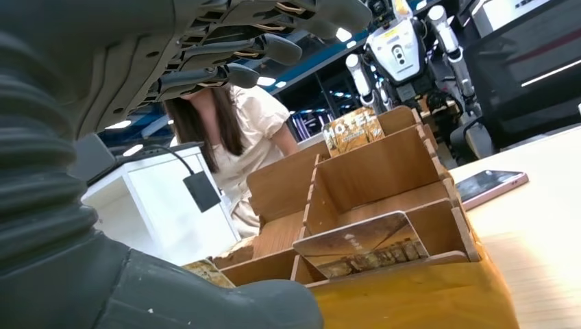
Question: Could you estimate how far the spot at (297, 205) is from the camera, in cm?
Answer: Approx. 31.0 cm

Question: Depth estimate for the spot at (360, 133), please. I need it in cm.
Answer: Approx. 26.1 cm

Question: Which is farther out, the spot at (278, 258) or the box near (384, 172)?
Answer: The box near (384, 172)

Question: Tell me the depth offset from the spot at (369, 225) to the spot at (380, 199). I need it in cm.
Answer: Approx. 13.1 cm

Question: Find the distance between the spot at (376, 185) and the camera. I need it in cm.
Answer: Approx. 24.6 cm

